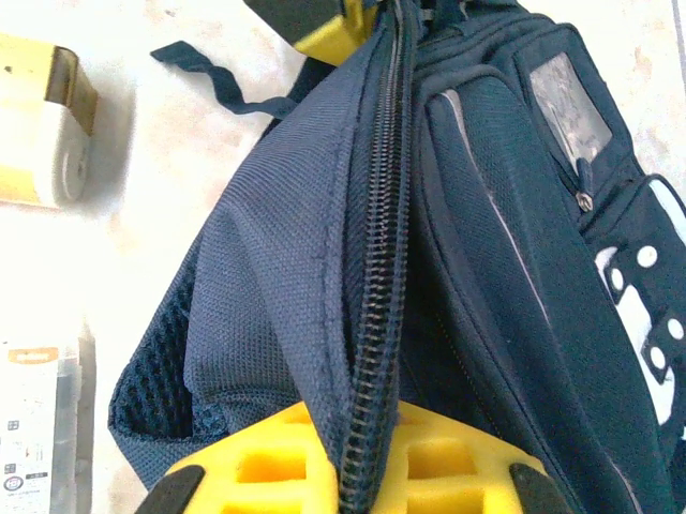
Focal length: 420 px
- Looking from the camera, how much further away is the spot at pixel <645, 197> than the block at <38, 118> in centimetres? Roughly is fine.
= 8
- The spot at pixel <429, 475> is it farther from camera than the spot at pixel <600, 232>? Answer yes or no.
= no
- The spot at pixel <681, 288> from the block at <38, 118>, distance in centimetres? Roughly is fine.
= 41
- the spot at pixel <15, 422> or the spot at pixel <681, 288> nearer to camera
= spot at pixel <15, 422>
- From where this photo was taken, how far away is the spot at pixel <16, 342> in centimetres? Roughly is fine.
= 23
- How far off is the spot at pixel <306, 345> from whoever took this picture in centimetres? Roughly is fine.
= 8
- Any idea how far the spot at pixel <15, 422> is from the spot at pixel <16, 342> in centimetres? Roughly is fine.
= 4
